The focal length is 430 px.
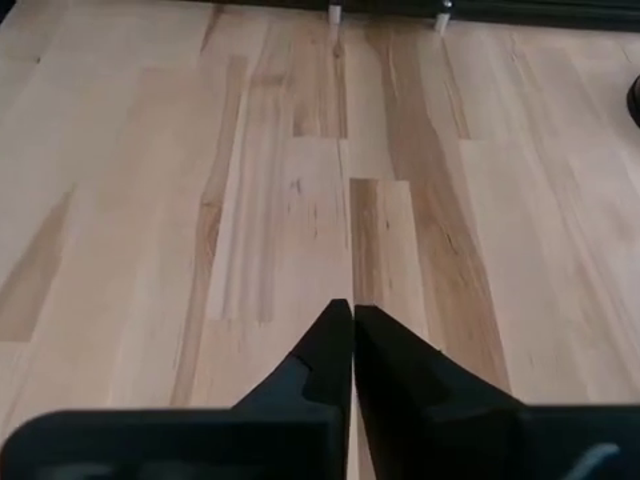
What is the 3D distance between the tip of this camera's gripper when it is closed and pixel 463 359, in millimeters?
165

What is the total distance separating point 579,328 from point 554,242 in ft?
0.208

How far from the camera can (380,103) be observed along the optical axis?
366mm

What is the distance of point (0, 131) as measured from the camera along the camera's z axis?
31.8 centimetres

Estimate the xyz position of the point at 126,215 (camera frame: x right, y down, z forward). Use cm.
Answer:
(-12.9, -1.6, 28.6)

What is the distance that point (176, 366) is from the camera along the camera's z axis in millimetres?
234

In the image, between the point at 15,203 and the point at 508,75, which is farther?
the point at 508,75

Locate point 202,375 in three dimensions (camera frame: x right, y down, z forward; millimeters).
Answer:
(-64, 73, 232)

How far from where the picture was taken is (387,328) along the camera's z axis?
3.42 inches

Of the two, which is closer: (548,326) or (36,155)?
(548,326)

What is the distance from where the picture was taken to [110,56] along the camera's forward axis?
37.5cm

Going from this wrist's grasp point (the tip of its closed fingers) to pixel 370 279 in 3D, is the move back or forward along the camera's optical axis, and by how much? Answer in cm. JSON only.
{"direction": "forward", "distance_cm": 16.4}

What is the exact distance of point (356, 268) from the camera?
276mm

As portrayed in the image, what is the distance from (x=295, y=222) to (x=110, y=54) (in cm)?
24.0

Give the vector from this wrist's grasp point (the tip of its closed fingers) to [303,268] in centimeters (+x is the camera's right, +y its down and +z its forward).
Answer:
(-2.0, -0.2, 16.5)

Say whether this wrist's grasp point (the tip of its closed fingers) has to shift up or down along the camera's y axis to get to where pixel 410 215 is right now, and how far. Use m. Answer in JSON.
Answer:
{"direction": "up", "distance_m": 0.037}

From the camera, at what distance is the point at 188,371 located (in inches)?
9.16

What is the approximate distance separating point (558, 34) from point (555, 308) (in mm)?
325

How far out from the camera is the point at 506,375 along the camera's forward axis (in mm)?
245

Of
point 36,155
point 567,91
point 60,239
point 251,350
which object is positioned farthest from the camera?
point 567,91

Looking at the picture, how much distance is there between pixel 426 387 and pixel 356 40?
41.0 cm

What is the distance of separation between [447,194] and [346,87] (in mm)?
133

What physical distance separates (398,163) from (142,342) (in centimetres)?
21.5

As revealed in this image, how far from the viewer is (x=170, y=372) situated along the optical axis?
0.232 m

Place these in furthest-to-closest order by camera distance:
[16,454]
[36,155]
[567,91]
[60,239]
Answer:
[567,91] → [36,155] → [60,239] → [16,454]

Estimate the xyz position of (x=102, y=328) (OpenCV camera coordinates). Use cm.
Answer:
(-12.3, 5.0, 24.2)

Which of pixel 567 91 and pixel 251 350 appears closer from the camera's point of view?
pixel 251 350
